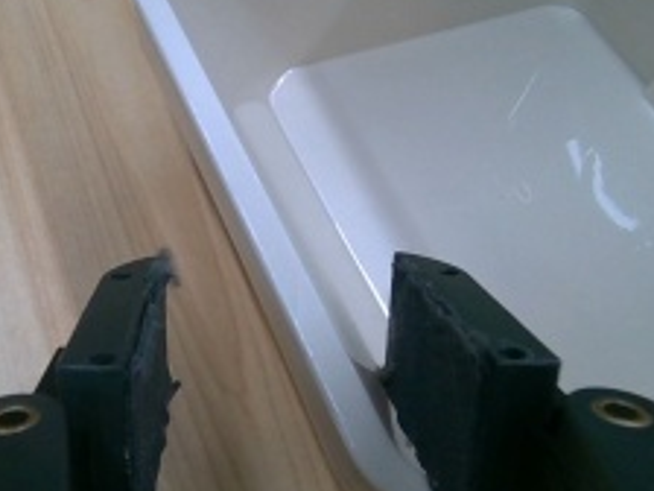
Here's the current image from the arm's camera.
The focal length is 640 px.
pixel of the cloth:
No cloth visible
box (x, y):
<544, 141>
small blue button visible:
No
